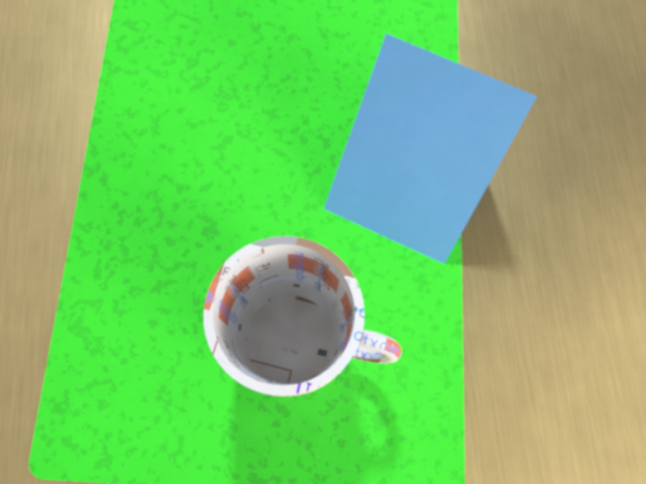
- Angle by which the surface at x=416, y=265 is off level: 0°
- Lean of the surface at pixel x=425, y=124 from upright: 37°
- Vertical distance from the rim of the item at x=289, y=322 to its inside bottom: 10.4 centimetres
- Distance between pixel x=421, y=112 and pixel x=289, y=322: 16.9 centimetres
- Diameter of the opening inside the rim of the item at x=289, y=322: 7.6 centimetres
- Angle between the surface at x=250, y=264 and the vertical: 1°
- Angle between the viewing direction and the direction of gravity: 17°
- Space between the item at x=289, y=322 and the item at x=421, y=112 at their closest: 6.3 centimetres
